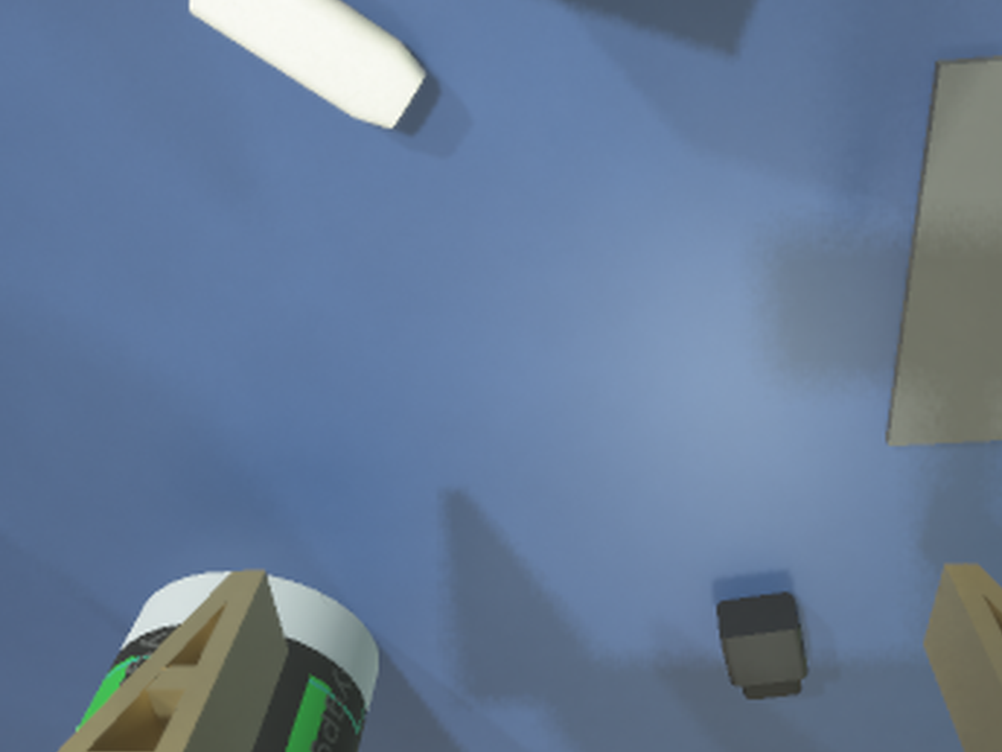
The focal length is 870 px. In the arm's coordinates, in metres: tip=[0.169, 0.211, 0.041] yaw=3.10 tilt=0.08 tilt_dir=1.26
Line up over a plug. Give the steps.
Plug: pixel (764, 645)
Spot straight below the gripper: (610, 377)
Error right in the image ~ 0.038 m
Error up in the image ~ -0.073 m
Image right, in the arm's axes = (cos(yaw), sin(yaw)) = (cos(3.10), sin(3.10)) = (-0.999, 0.042)
Image up, in the arm's axes = (-sin(yaw), cos(yaw)) = (-0.042, -0.999)
Move = error right * image right + error up * image up = 0.038 * (-0.999, 0.042) + (-0.073) * (-0.042, -0.999) = (-0.035, 0.075) m
Goal = tip + move = (0.169, 0.211) + (-0.035, 0.075) = (0.134, 0.286) m
Length of the move = sqrt((-0.035)**2 + 0.075**2) = 0.083 m
Lined up to begin with (within 0.02 m)? 0.083 >= 0.02, so no
